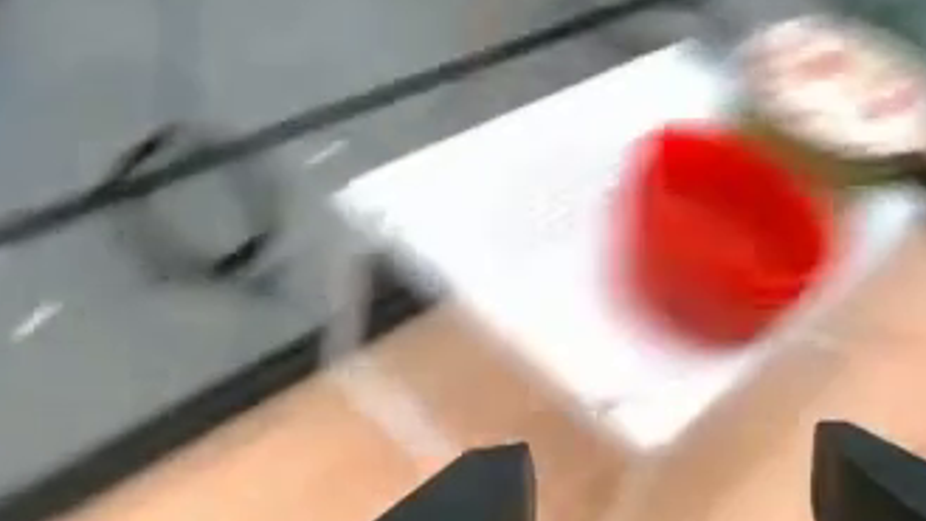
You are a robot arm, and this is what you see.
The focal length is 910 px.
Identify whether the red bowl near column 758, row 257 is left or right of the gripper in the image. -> Right.
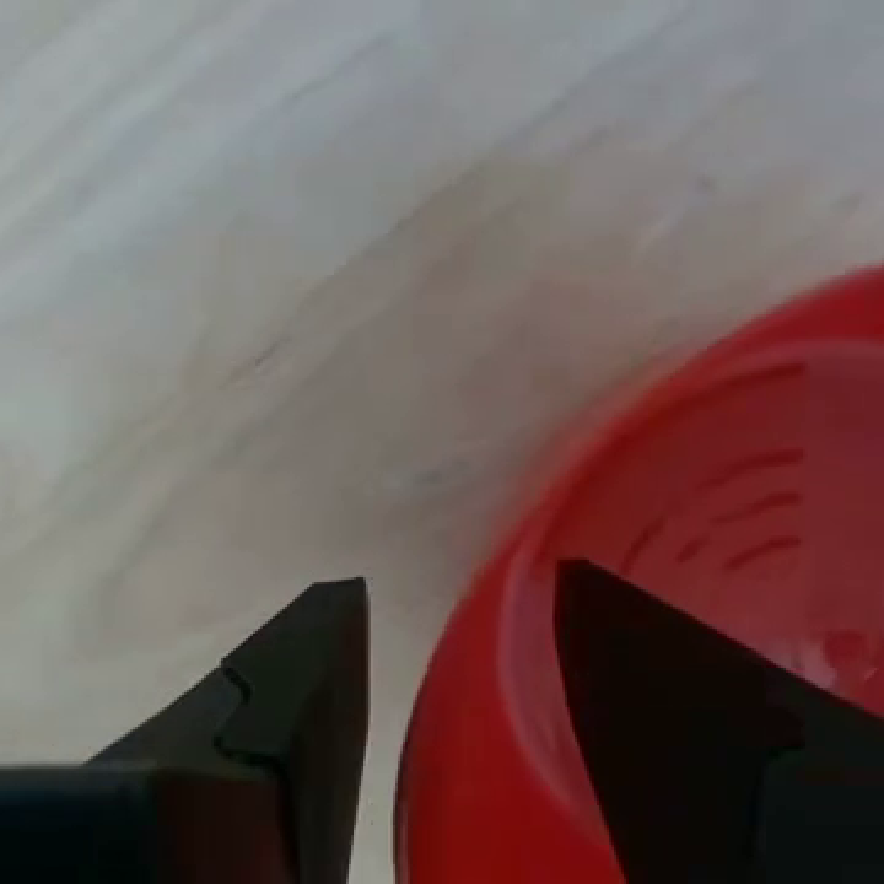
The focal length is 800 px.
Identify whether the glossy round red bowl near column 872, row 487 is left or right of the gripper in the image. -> Right.
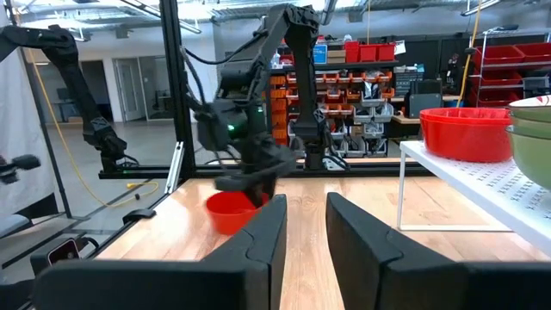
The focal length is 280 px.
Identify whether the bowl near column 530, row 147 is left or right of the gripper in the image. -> Right.
